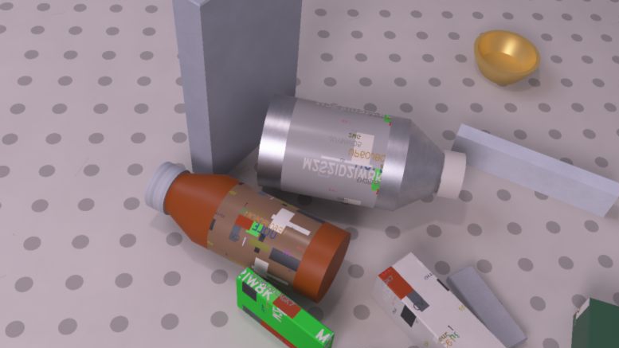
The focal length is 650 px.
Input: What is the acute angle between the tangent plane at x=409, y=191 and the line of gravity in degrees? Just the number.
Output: 11
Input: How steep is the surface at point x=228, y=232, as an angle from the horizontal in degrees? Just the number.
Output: 49
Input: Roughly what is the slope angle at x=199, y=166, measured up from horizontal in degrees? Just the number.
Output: 90
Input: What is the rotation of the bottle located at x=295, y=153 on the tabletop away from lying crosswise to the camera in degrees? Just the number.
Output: 11
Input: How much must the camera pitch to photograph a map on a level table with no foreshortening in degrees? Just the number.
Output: 38
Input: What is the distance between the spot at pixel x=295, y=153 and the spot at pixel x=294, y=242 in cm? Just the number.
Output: 5.9
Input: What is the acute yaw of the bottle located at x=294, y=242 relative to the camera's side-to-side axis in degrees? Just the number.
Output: 28
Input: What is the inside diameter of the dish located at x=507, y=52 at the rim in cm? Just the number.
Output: 4.7
